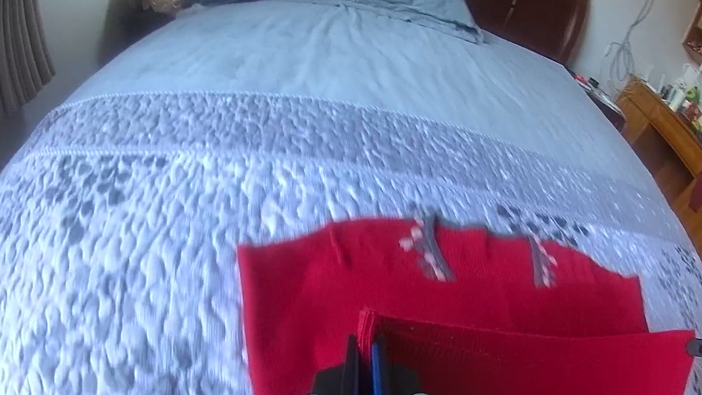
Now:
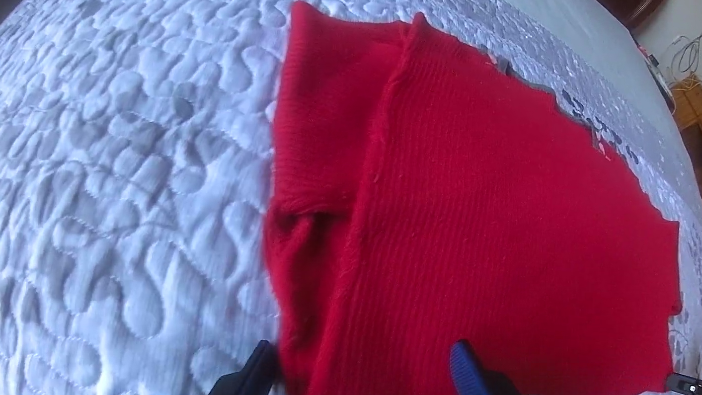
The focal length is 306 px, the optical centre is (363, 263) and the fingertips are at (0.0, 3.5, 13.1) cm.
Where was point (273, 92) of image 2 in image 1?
[243, 339]
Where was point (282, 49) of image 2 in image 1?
[240, 294]
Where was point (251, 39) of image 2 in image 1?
[214, 284]
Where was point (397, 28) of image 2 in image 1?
[328, 235]
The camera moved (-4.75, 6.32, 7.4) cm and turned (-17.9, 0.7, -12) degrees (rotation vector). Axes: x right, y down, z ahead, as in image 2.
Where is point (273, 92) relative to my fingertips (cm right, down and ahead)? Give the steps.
Match in image 1: (243, 339)
Lens distortion: too large to triangulate
Depth ≈ 14.5 cm
Right of the camera ≈ -5.0 cm
Down from the camera ≈ -9.5 cm
From the fingertips = (right, down, depth) − fingertips = (-5.0, -9.5, 14.5) − (0.0, 3.5, 13.1) = (-5.0, -13.0, 1.4) cm
If I closed now, would that point be between the fingertips? no
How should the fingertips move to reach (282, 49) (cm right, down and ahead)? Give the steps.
Match in image 1: (240, 294)
Lens distortion: too large to triangulate
Depth ≈ 15.2 cm
Right of the camera ≈ -5.0 cm
Down from the camera ≈ -13.4 cm
From the fingertips = (right, down, depth) − fingertips = (-5.0, -13.4, 15.2) − (0.0, 3.5, 13.1) = (-5.0, -16.9, 2.1) cm
If I closed now, would that point be between the fingertips? no
